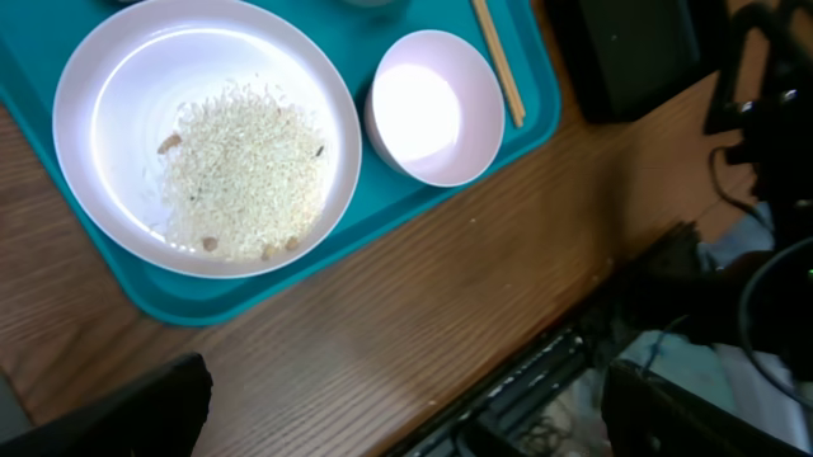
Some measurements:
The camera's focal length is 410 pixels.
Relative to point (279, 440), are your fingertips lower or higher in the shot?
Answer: Higher.
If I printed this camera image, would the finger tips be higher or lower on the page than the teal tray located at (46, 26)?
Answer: Lower.
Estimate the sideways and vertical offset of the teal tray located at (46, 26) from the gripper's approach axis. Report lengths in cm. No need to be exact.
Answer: Left by 21 cm and up by 7 cm.
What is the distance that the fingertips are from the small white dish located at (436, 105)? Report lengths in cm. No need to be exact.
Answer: 31 cm.
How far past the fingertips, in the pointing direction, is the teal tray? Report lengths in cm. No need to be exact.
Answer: 20 cm.
